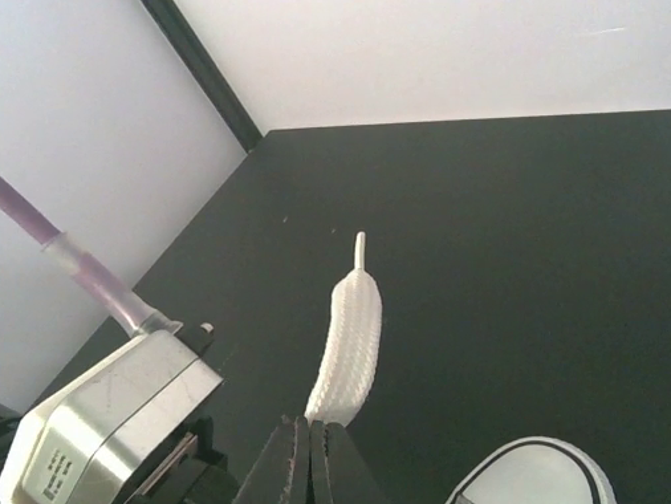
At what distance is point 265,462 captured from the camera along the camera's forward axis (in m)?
0.071

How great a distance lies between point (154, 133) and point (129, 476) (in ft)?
2.415

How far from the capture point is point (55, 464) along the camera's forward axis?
4.68 inches

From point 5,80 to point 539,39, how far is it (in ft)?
2.017

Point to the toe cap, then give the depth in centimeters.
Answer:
(540, 495), 27.2 centimeters

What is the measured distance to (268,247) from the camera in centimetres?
61.8

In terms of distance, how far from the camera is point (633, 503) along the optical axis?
11.35 inches

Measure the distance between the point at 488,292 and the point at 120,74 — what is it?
0.598 metres

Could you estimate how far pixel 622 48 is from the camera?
46.9 centimetres

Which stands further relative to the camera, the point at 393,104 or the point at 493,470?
the point at 393,104

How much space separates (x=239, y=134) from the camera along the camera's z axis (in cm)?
87.3

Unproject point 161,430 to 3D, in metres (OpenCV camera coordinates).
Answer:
(-0.041, 0.042, 0.117)

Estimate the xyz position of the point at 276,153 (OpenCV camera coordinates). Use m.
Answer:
(-0.089, -0.148, 0.779)

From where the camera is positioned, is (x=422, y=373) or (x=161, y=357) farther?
(x=422, y=373)

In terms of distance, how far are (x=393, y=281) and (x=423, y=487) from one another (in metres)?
0.192

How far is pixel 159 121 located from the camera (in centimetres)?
78.0

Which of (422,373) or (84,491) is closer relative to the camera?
(84,491)

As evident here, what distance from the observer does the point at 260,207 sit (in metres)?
0.690
